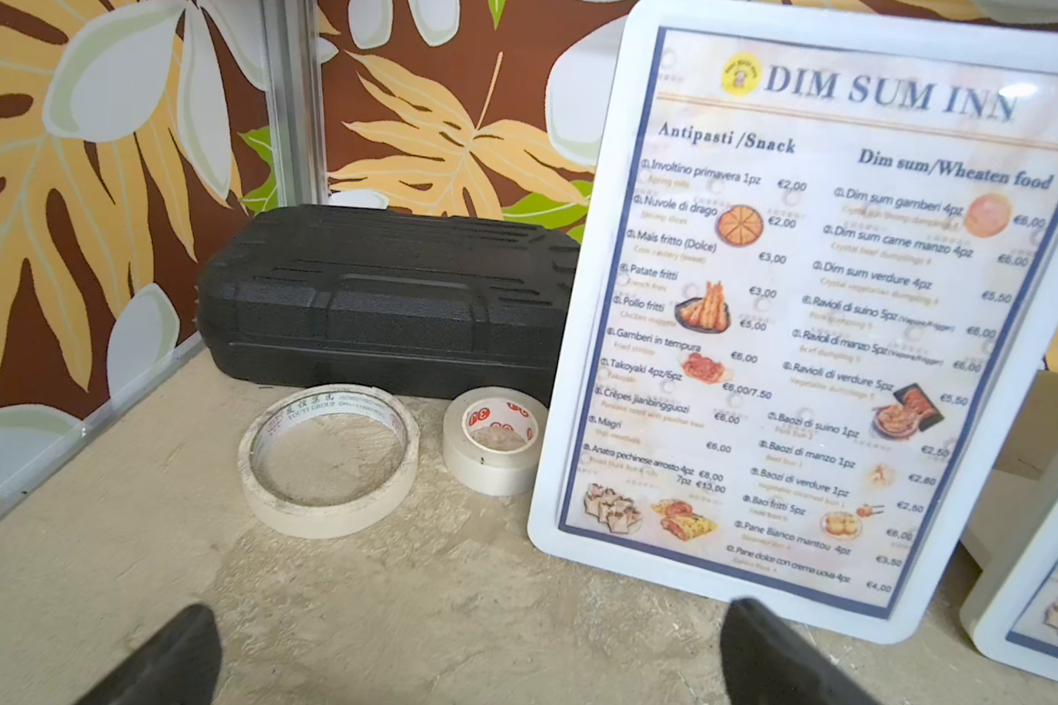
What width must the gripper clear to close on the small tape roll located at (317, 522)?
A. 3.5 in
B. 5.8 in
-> A
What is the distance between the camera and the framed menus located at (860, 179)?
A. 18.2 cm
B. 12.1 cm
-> A
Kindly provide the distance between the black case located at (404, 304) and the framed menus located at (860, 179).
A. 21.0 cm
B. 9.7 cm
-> A
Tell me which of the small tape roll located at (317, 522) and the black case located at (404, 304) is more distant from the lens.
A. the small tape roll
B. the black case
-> B
